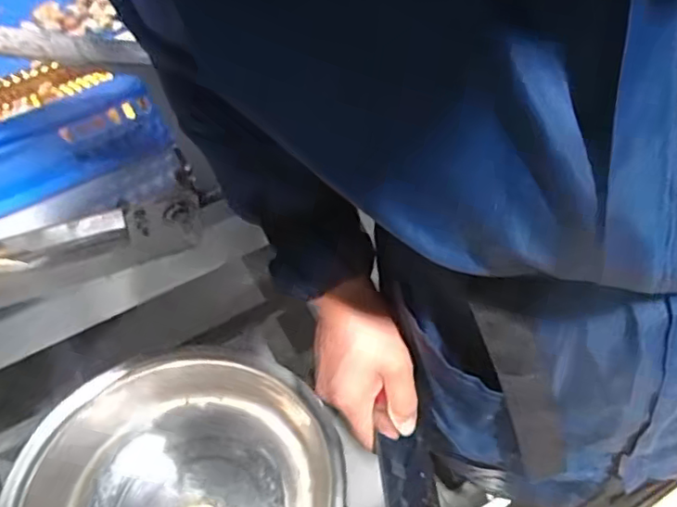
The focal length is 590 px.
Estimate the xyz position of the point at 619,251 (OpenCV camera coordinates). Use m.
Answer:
(0.108, -0.001, 0.213)

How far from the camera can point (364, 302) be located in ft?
1.464

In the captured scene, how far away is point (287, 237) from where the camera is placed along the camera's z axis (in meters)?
0.452

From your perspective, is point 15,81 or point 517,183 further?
point 15,81

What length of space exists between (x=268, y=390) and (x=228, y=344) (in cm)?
15.6

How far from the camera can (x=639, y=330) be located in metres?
0.302

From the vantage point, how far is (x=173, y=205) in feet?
2.123

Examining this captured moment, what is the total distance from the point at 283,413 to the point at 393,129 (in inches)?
22.40

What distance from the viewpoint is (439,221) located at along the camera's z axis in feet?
0.803

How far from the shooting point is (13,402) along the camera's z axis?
117.9 centimetres

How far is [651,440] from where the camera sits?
378 millimetres

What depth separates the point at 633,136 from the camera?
181 millimetres

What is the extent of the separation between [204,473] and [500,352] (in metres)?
0.554

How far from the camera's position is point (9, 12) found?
0.782m

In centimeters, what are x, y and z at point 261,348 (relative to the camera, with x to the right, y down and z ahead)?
(-10.1, 13.6, 86.1)

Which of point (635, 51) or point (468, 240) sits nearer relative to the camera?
point (635, 51)

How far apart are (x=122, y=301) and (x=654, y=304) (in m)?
0.594

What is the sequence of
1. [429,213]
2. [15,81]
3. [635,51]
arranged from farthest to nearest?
[15,81]
[429,213]
[635,51]

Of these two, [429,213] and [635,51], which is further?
[429,213]

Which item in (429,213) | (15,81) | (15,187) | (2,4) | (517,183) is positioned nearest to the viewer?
(517,183)

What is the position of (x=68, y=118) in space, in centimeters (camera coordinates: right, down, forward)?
(-25.2, -12.8, 62.8)

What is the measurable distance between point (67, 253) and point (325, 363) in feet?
1.079

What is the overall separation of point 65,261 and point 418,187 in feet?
1.685
